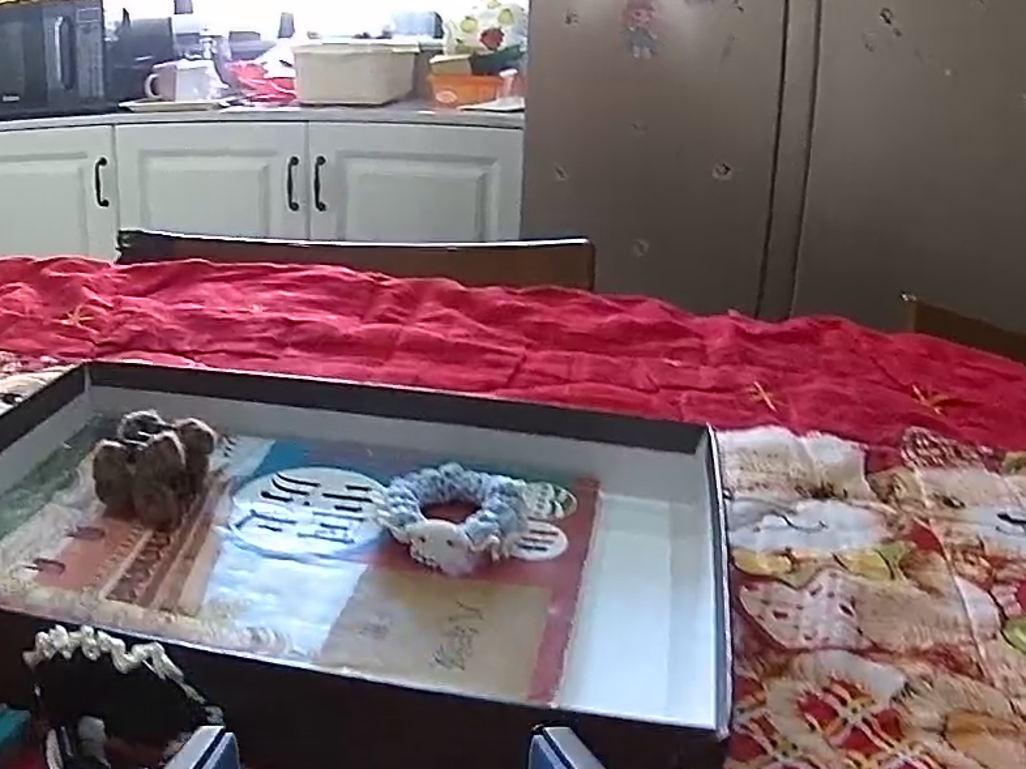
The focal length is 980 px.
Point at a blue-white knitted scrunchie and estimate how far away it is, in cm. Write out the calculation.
Location: (454, 546)
Opposite edges: (378, 499), (516, 535)
Size in the image = √((516 - 378)² + (535 - 499)²) = 143 px
Physical size ≈ 5.6 cm
Distance from the camera = focal length · physical size / size in the image = 980 · 5.6 / 143 = 38.4 cm
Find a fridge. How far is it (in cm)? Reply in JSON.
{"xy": [809, 4], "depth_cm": 119.6}
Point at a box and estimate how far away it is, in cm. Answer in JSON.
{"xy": [259, 569], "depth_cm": 37.4}
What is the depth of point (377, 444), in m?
0.459
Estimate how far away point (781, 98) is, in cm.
127.5
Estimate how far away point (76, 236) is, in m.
2.063
